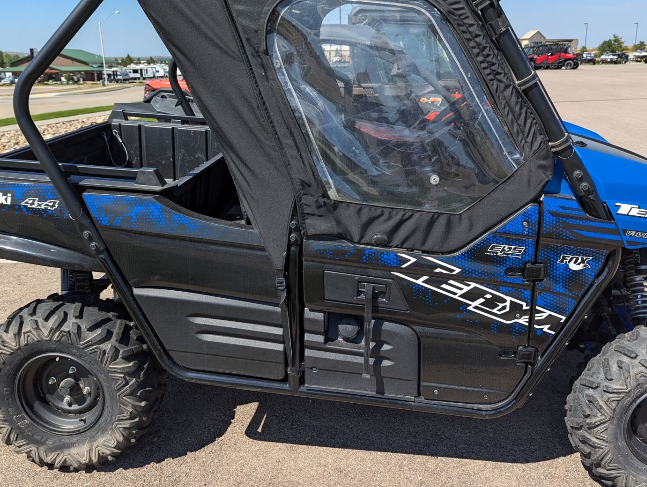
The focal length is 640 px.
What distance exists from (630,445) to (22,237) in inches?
112

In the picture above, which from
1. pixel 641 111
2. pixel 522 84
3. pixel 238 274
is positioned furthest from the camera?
pixel 641 111

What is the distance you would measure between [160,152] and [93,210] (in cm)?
157

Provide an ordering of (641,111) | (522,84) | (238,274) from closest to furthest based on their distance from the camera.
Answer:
(522,84)
(238,274)
(641,111)

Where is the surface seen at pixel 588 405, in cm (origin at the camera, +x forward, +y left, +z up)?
(273, -113, -69)

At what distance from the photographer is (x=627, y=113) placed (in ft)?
51.7

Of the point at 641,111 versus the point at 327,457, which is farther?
the point at 641,111

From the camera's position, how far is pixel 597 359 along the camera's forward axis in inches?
108

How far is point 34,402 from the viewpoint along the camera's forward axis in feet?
10.2

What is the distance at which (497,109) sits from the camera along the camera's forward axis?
2331 mm

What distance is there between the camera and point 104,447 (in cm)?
298

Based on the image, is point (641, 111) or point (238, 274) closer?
point (238, 274)

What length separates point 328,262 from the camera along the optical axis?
2560 millimetres

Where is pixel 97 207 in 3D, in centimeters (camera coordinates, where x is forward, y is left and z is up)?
(271, 96, 16)

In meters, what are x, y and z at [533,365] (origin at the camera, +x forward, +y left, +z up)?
(2.70, -0.89, -0.52)

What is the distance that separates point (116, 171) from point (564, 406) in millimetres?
2604

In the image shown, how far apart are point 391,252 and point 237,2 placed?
1112 millimetres

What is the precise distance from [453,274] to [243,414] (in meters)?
1.57

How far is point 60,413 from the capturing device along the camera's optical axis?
3132 mm

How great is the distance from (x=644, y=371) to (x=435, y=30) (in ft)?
5.36

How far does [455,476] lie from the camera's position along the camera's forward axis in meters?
3.01

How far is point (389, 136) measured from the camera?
244cm

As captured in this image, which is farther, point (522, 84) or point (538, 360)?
point (538, 360)
